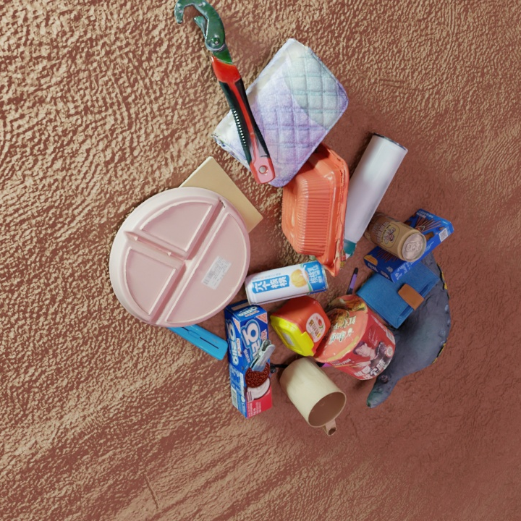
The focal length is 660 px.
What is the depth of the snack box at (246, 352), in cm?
115.6
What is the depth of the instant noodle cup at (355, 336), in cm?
121.8
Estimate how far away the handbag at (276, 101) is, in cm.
100.2
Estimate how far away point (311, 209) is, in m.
1.013
